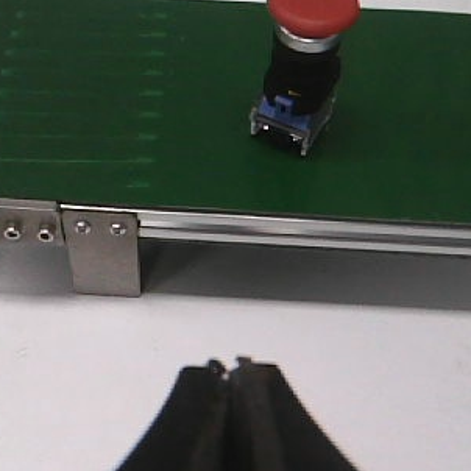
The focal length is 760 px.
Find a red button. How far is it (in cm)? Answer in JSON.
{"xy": [314, 5], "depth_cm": 31.2}
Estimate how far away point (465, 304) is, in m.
0.401
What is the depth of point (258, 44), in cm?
40.6
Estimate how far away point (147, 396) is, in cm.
36.1
